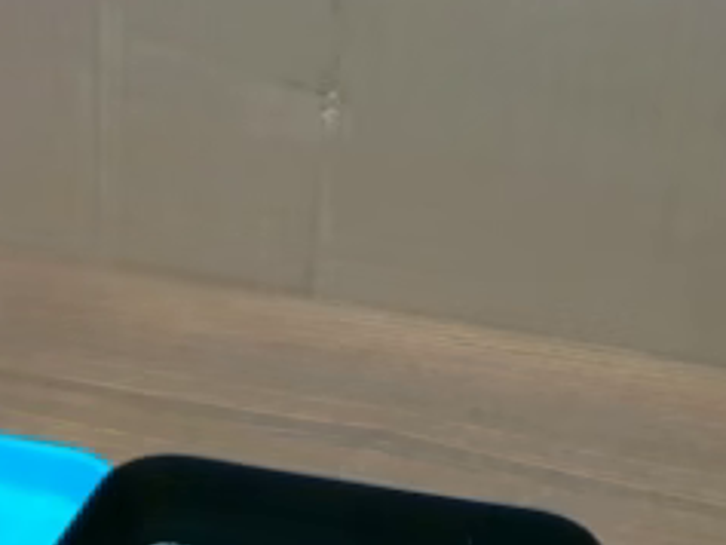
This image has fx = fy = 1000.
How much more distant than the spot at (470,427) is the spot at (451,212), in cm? 10.6 centimeters
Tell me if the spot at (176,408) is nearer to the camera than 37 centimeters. No
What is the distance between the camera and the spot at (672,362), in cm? 61.2 centimeters
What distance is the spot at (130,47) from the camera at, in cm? 62.9 centimeters
